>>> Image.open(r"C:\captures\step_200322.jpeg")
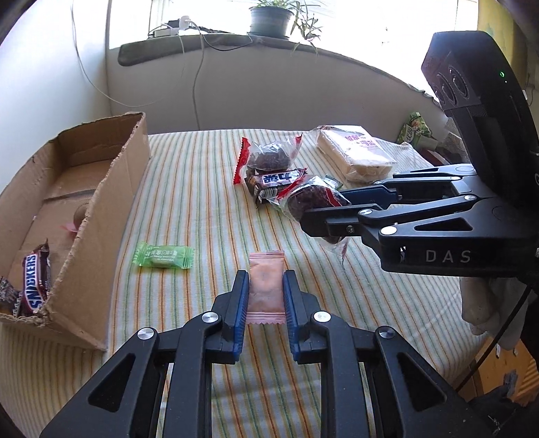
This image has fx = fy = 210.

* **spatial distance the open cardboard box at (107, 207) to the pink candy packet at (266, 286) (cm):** 12.2
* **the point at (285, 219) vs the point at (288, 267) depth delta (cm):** 4.0
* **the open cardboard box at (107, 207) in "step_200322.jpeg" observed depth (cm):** 11.9
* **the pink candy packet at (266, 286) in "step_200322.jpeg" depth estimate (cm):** 11.8
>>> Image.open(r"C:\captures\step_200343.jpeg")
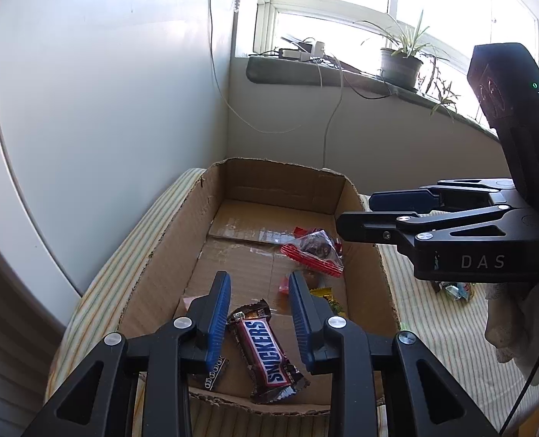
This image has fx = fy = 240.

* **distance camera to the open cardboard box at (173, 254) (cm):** 18.2
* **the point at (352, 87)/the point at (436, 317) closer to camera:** point at (436, 317)
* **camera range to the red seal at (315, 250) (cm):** 20.6
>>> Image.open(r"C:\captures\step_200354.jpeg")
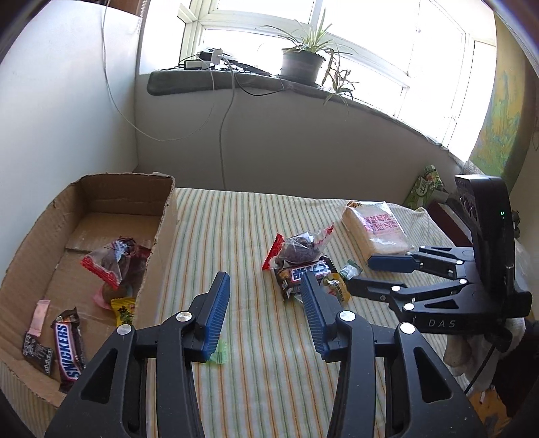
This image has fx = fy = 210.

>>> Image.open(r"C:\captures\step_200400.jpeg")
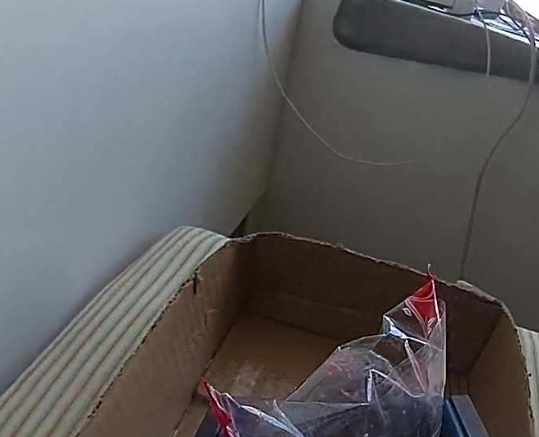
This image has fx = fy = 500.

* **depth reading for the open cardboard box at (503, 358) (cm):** 24.1
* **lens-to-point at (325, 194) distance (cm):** 72.3
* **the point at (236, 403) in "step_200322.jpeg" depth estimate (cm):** 8.8
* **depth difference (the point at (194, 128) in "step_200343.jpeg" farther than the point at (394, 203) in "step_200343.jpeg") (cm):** 26.1
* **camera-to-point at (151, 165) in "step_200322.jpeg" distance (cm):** 23.5
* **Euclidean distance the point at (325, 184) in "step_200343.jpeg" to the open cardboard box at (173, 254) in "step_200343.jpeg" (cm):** 20.3
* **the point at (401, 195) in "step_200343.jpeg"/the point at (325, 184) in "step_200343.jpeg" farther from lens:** point at (325, 184) in "step_200343.jpeg"
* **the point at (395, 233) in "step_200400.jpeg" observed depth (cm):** 70.6
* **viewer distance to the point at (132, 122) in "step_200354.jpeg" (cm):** 49.7
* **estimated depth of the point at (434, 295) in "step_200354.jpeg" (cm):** 10.9
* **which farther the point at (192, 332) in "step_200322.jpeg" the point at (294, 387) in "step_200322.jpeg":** point at (294, 387) in "step_200322.jpeg"
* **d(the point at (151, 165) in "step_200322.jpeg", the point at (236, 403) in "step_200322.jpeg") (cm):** 26.3
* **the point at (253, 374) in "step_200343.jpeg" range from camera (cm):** 13.5
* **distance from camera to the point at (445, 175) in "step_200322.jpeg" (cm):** 11.3
